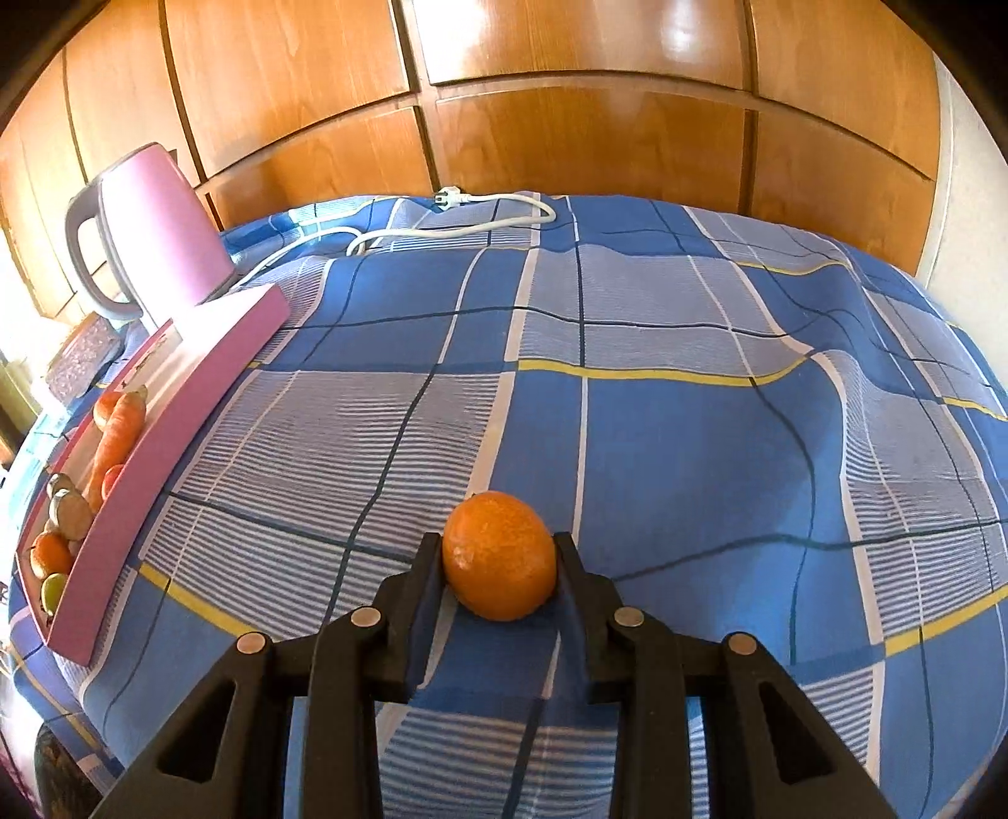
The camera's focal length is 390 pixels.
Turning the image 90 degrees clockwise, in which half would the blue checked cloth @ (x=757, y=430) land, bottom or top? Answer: bottom
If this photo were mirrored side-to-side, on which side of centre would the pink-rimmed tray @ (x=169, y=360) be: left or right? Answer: right
